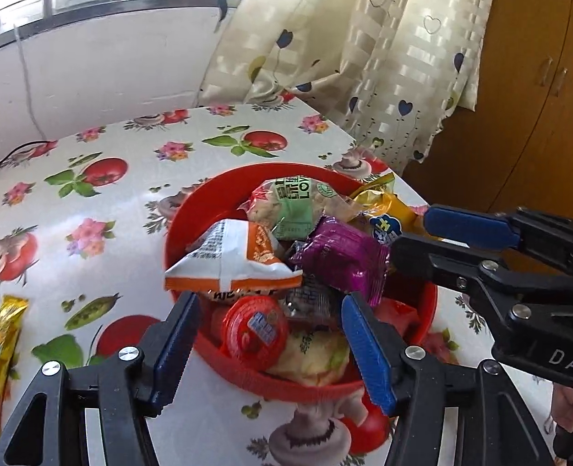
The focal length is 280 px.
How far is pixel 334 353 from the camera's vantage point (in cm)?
17.8

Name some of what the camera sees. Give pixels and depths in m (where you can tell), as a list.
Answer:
- wooden cabinet (546,55)
- orange-white packet (234,262): 0.167 m
- purple packet (340,257): 0.180 m
- red bowl (271,171): 0.271 m
- round red jelly cup (255,330): 0.159 m

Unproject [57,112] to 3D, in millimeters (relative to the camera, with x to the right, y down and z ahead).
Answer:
(-423, -224, 357)

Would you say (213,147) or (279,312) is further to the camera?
(213,147)

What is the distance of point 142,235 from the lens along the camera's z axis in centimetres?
25.2

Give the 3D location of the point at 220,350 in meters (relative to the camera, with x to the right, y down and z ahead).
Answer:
(-0.037, 0.067, 0.148)

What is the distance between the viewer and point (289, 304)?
183 mm

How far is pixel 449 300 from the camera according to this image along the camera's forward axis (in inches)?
10.33

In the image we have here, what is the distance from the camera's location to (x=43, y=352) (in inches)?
5.76

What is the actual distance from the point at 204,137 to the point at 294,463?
41.9 centimetres

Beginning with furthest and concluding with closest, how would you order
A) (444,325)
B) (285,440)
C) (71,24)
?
(71,24) → (444,325) → (285,440)

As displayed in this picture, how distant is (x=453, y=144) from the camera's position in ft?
2.647

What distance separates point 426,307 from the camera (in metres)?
0.198

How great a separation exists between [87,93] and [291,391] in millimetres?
556

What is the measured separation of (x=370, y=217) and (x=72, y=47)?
537mm

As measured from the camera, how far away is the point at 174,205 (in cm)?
28.8

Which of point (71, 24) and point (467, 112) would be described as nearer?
point (71, 24)

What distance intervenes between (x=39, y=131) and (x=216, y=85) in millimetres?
372
